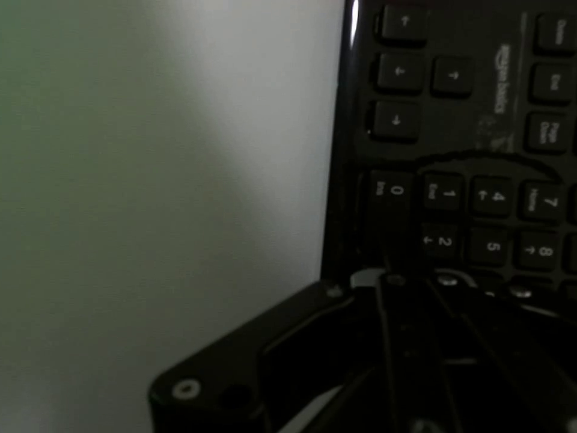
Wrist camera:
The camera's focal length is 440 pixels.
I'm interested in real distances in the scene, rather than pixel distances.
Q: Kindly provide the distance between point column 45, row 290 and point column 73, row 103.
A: Around 8.0 centimetres.
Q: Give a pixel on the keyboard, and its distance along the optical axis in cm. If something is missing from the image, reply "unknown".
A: column 502, row 135, 16.8 centimetres
